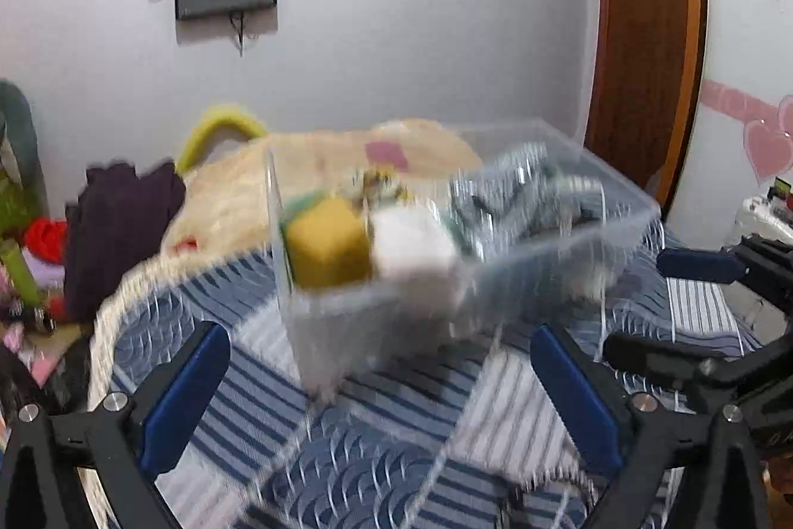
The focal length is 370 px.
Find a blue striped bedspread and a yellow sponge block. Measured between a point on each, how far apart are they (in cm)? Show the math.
Blue striped bedspread: pixel (365, 500), depth ≈ 14.1 cm
Yellow sponge block: pixel (326, 243), depth ≈ 16.2 cm
Offset across the image ≈ 12.8 cm
Depth offset = 16.2 − 14.1 = 2.1 cm
Total distance = √(offset across the image² + depth offset²) = √(12.8² + 2.1²) = 13.0 cm
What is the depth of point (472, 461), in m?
0.157
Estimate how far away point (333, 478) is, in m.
0.149
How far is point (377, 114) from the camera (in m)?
1.635
